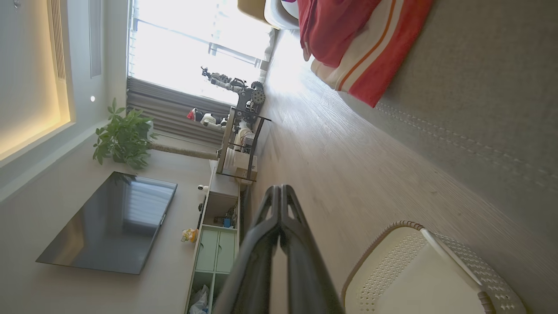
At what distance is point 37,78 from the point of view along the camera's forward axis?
8.119 feet

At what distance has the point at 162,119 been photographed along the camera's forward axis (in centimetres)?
390.2

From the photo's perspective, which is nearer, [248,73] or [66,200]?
[66,200]

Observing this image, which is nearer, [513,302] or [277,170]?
[513,302]

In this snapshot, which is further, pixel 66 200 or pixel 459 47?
pixel 66 200

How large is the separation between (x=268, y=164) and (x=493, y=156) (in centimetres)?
203.7

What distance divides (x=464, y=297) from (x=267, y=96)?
117.92 inches

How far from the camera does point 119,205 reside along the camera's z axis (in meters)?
2.345

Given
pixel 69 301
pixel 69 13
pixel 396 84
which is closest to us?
pixel 396 84

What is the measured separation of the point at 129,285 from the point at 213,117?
8.038 ft

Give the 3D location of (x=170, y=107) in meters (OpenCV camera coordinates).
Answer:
(-1.902, -0.881, 3.818)

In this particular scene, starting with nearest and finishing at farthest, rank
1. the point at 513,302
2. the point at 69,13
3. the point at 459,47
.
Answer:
the point at 459,47 → the point at 513,302 → the point at 69,13

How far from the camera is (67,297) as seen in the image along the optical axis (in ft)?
5.104

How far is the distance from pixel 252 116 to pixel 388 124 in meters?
3.517

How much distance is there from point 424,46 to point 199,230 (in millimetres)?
2080

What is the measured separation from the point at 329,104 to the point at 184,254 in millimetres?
1937

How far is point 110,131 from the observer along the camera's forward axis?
10.582 ft

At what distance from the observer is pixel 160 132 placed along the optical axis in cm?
399.7

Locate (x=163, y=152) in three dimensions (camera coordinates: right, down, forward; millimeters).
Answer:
(-1780, -62, 3373)

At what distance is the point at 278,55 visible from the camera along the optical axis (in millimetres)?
2946

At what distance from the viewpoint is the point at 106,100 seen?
12.352 feet

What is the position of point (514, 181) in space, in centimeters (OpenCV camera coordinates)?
(13.4, 1.4, 11.7)

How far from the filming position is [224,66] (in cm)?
373.3
